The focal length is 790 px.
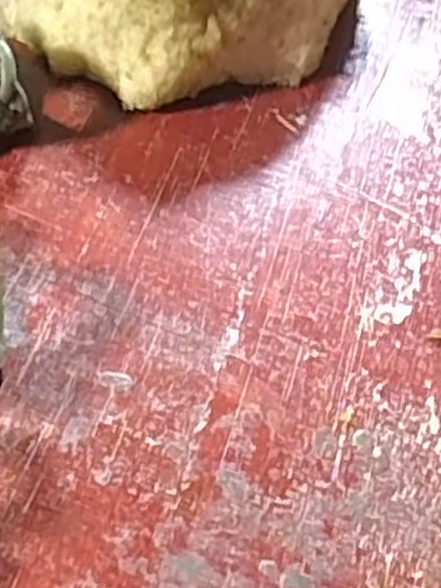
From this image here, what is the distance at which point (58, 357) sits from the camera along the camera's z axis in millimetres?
176

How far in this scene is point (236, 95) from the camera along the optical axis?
0.688 ft

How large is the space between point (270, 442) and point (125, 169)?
0.258ft

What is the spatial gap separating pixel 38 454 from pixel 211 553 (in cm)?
4.1

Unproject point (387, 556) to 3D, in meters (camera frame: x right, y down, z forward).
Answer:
(0.033, 0.052, 0.154)

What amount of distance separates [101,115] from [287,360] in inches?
3.26

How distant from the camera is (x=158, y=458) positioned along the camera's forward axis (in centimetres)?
16.5

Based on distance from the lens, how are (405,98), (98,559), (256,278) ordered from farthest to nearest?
(405,98), (256,278), (98,559)

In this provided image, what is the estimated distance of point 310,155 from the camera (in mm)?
200

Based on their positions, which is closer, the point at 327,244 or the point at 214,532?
the point at 214,532

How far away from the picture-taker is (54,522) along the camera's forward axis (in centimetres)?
16.0

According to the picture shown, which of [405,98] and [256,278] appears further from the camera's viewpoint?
[405,98]

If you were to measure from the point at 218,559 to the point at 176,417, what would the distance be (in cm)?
3.1

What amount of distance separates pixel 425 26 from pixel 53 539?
0.548 feet

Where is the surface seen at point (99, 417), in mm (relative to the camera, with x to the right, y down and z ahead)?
(-25, 26, 170)

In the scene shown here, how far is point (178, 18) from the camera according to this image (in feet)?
0.62

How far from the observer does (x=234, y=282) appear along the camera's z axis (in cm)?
18.4

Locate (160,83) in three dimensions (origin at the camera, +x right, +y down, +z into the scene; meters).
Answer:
(-0.014, -0.052, 0.198)

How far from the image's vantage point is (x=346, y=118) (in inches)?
8.10

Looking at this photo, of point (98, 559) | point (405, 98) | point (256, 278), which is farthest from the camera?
point (405, 98)

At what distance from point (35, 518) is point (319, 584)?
5.7 cm

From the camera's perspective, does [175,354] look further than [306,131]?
No

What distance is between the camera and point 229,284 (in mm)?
184
